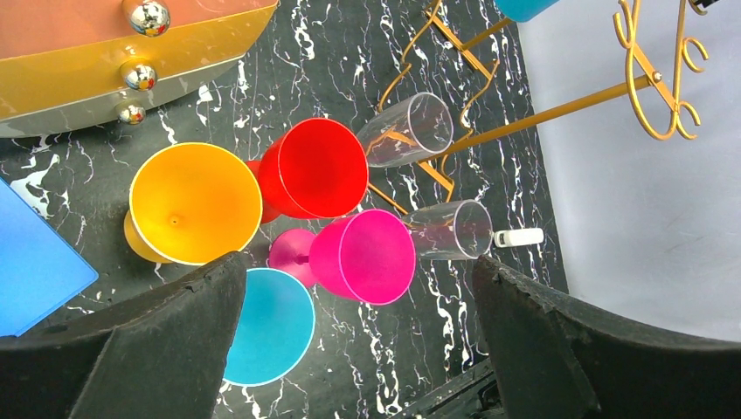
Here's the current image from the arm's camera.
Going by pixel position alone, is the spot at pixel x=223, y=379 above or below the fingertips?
below
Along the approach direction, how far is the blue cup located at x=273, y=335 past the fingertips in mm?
38
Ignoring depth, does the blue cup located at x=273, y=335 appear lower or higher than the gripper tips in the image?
lower
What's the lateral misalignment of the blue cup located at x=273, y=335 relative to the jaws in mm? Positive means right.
-71
